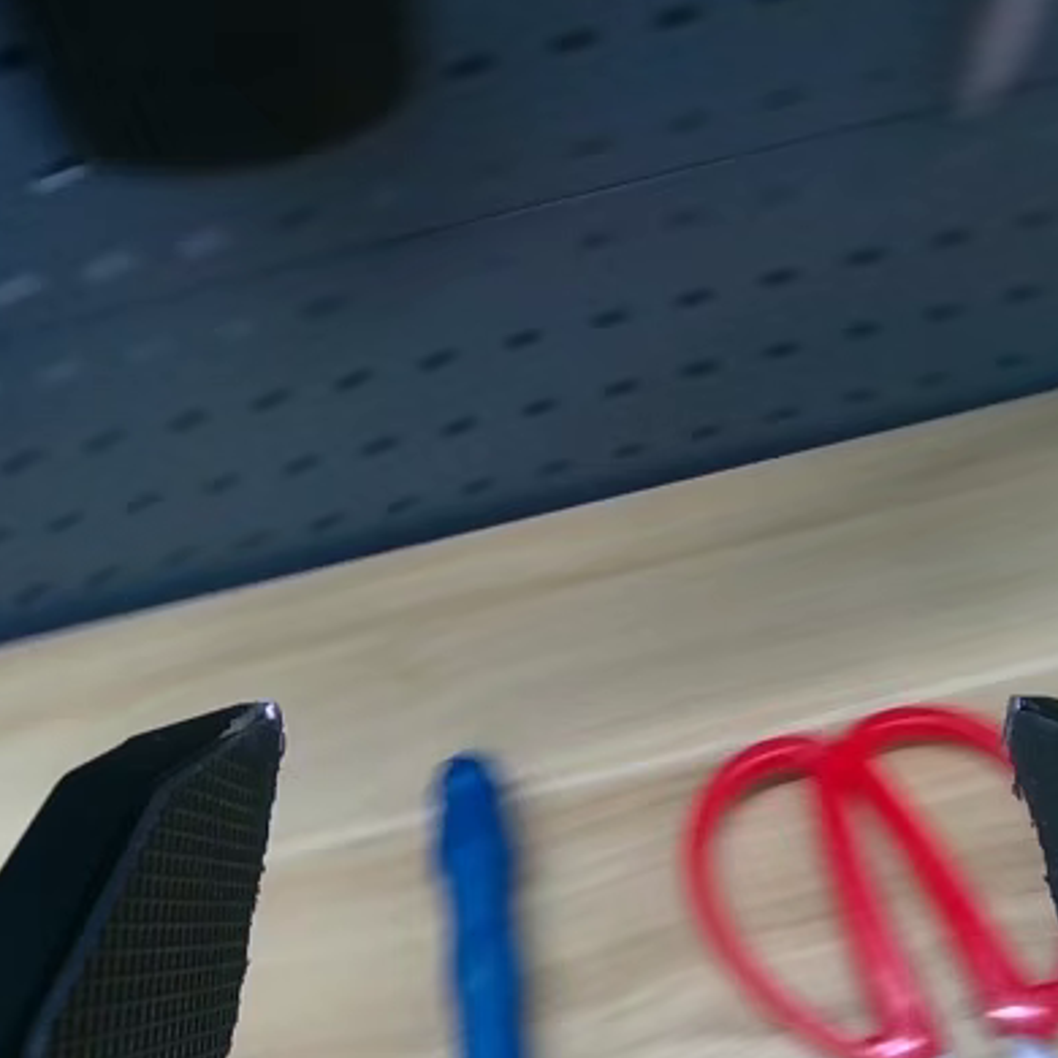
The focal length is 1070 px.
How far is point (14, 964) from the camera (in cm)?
6.2
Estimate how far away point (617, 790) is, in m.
0.277
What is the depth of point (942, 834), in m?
0.254
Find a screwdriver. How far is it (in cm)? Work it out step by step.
Position in the image: (484, 945)
Edge pixels: (454, 1021), (524, 1015)
Apparent size = √((524 − 454)² + (1021 − 1015)²) = 70 px
Real size ≈ 1.6 cm
Distance = focal length × real size ÷ apparent size = 1070 × 1.6 ÷ 70 = 24.5 cm
